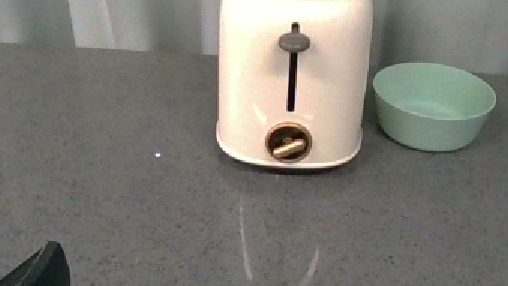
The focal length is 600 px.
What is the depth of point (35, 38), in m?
0.806
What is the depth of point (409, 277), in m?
0.438
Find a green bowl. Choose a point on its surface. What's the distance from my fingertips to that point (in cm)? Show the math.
Where the fingertips would meet: pixel (300, 267), depth ≈ 10.2 cm
Green bowl: pixel (423, 95), depth ≈ 65.6 cm
Forward = object depth − fingertip depth = 65.6 − 10.2 = 55.4 cm
Right of the fingertips ≈ 18.3 cm
Down from the fingertips ≈ -7.3 cm
Total distance = √(forward² + right² + down²) = √(55.4² + 18.3² + (-7.3)²) = 58.8 cm
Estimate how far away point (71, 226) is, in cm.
48.1
